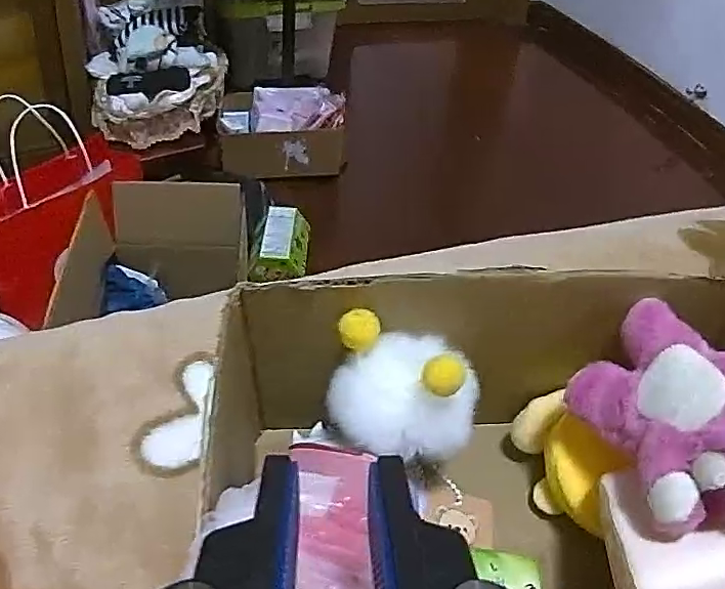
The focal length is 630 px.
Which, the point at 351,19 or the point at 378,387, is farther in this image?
the point at 351,19

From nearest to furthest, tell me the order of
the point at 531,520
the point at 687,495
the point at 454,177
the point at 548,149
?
the point at 687,495 < the point at 531,520 < the point at 454,177 < the point at 548,149

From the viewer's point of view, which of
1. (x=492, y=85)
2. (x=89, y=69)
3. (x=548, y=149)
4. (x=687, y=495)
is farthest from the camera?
(x=492, y=85)

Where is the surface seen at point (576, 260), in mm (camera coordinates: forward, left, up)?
(430, -151, 24)

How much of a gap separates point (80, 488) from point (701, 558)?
27.8 centimetres

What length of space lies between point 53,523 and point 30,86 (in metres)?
1.117

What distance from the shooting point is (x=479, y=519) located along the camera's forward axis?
0.939ft

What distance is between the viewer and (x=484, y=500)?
0.967 ft

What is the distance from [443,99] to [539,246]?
127.4 centimetres

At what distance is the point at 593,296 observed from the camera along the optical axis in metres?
0.258

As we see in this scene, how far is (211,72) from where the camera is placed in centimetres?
114.0

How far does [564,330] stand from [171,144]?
0.980 metres

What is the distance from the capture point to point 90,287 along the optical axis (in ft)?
2.251

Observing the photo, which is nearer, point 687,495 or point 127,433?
point 687,495

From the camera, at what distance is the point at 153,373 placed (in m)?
0.340

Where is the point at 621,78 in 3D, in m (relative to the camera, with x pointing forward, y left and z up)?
(1.790, -0.814, 0.679)

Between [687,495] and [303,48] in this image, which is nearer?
[687,495]

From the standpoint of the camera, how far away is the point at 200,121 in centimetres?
110.5

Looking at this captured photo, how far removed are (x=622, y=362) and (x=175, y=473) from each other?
8.93 inches

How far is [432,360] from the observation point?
0.237 meters

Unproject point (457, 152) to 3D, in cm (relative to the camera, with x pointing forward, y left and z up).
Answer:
(143.5, -22.1, 33.0)

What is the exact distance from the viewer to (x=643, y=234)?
17.99 inches

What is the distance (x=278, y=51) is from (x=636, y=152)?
0.962 meters
